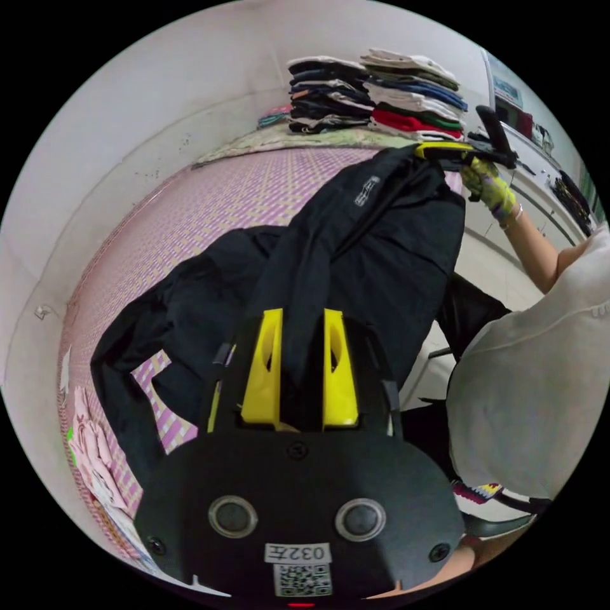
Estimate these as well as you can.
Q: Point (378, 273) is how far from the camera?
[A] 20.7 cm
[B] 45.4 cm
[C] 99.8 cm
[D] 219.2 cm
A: A
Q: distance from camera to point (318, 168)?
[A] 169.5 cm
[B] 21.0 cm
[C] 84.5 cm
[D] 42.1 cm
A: D
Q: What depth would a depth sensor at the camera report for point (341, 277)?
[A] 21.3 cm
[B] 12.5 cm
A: A
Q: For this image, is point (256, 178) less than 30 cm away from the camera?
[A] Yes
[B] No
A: B
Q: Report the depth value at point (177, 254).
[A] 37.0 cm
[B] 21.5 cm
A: A
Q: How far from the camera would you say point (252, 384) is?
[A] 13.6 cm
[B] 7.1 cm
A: B
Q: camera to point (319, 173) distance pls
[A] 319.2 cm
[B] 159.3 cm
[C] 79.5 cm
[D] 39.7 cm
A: D
